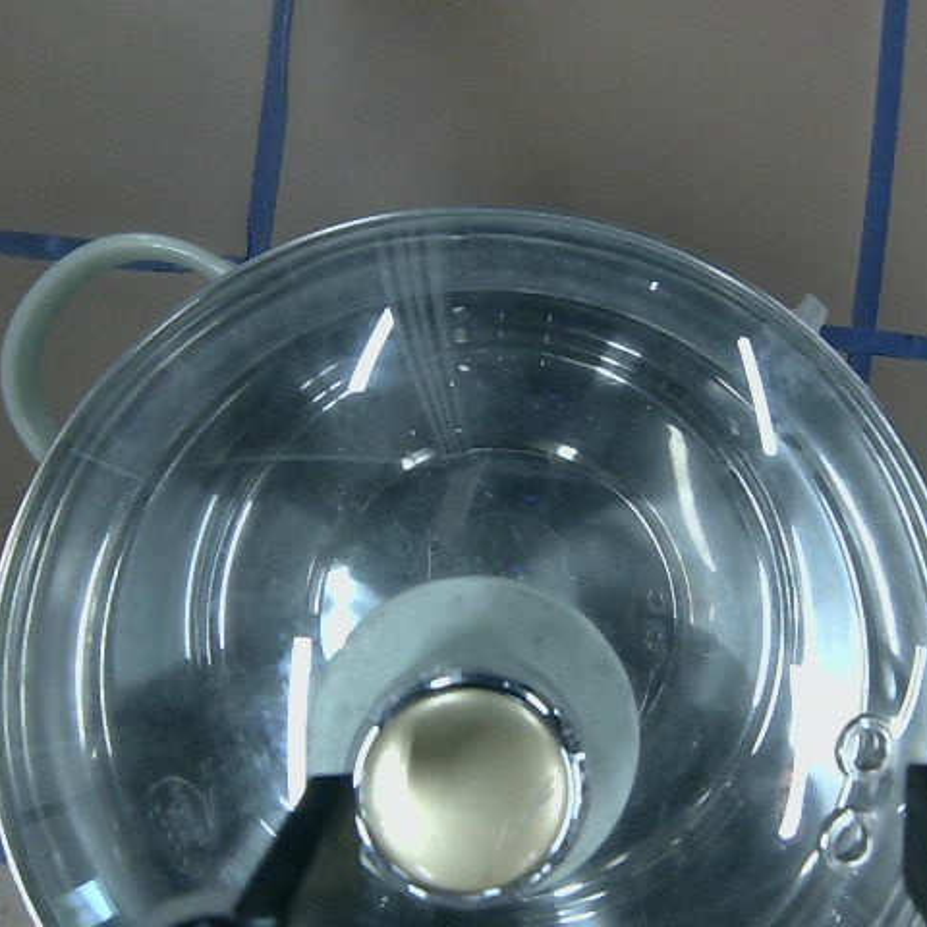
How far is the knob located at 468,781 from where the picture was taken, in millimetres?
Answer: About 161 mm from the camera.
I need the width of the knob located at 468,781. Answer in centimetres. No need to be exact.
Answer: The knob located at 468,781: about 4 cm.
